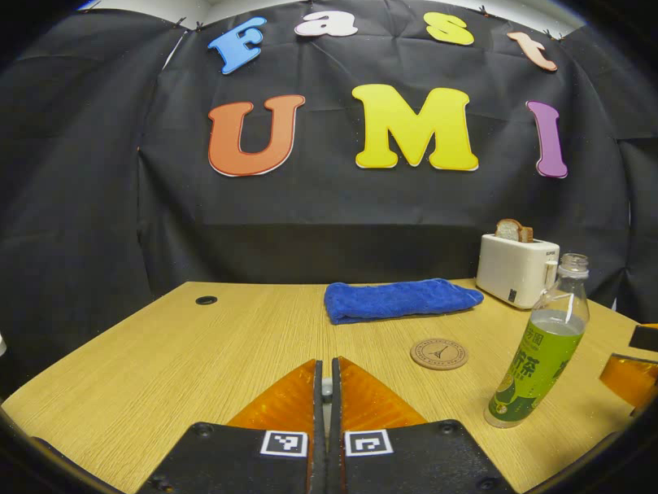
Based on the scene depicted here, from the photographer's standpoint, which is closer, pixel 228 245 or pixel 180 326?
pixel 180 326

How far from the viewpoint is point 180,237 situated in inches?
29.06

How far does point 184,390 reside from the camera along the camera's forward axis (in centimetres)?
24.0

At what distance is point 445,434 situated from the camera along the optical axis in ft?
0.192

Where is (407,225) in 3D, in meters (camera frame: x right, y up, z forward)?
(0.202, 0.062, 0.644)

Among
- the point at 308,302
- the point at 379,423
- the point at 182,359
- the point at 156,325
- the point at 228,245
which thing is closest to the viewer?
the point at 379,423

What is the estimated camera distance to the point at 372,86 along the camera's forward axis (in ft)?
1.983

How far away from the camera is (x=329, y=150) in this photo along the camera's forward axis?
0.653m

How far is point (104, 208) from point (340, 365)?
2.733ft

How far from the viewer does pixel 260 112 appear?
2.190 feet

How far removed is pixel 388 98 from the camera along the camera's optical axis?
0.604 m

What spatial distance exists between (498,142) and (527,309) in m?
0.512

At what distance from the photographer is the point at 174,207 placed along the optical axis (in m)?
0.716

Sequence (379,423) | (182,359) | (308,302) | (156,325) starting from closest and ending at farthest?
(379,423) → (182,359) → (156,325) → (308,302)

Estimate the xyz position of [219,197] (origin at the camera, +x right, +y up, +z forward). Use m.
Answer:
(-0.320, 0.167, 0.702)

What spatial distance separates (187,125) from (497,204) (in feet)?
3.228

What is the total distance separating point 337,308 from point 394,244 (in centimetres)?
27.9

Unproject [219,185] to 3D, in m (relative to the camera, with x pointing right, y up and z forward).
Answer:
(-0.322, 0.206, 0.699)

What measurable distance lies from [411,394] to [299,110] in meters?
0.782

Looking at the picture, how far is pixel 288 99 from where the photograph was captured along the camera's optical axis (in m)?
0.654

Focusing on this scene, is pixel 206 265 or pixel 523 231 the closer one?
pixel 523 231

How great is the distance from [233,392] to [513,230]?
0.639 m

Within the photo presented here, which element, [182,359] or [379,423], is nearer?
[379,423]
